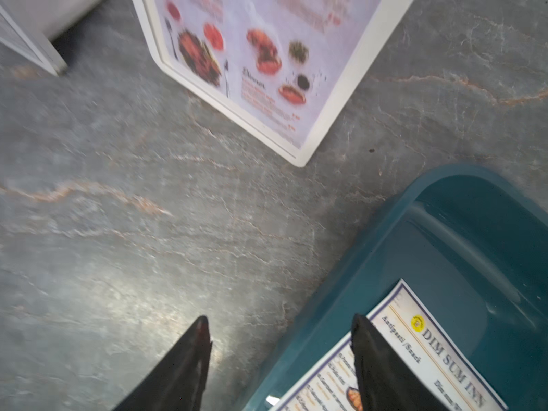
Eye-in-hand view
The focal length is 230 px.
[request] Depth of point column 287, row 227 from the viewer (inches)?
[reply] 8.4 in
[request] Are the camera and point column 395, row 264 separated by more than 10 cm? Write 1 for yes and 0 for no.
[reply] 1
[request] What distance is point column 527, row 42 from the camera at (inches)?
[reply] 9.3 in
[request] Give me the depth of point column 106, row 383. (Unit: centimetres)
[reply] 20.0 cm
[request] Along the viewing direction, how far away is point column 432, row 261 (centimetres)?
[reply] 21.4 cm
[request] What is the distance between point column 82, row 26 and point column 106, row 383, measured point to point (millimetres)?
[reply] 299 mm
